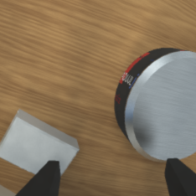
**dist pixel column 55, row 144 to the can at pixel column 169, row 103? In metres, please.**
0.083

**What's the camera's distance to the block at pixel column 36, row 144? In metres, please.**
0.163

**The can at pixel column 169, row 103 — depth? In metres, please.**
0.159

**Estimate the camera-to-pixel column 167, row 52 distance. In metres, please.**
0.157

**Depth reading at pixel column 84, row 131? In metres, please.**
0.190

